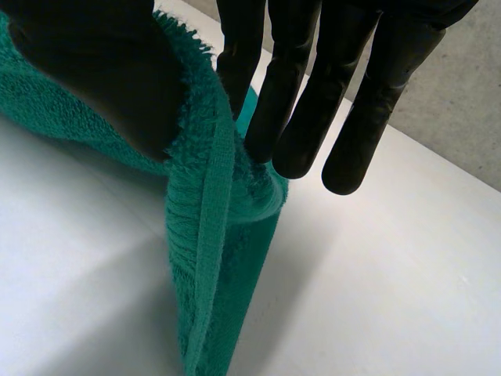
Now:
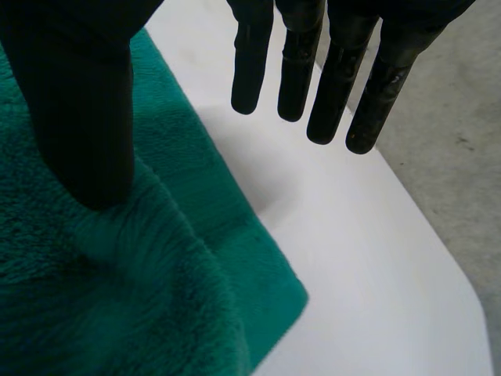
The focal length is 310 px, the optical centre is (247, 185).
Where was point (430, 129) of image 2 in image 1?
[496, 129]
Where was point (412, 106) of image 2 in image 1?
[469, 115]
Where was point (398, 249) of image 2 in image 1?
out of view
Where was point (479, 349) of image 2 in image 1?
out of view
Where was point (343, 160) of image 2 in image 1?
[431, 185]
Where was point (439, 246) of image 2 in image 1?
out of view
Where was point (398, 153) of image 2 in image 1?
[472, 159]
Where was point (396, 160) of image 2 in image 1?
[473, 165]
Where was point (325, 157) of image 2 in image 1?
[417, 188]
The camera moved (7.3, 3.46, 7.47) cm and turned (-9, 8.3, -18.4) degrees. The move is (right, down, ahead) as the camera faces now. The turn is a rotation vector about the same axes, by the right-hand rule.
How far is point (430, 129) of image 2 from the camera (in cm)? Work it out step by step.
Match in image 1: (496, 129)
Lens distortion: small
Corrected for the turn = (496, 129) rotated by (9, -8.3, 18.4) degrees = (445, 156)
Shift in y = 156 - 129 = 27 px
Pixels from centre = 156 - 185 = -29 px
Depth = (focal length × move down - pixels from centre × move ahead) / shift = (310 × 3.46 - (-29) × 7.47) / 27 = (1072.6 - (-216.63)) / 27 = 1289.23 / 27 = 47.7 cm
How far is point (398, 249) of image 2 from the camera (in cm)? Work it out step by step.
Match in image 1: out of view, so can't triangulate
Depth by eye ≈ 37.7 cm
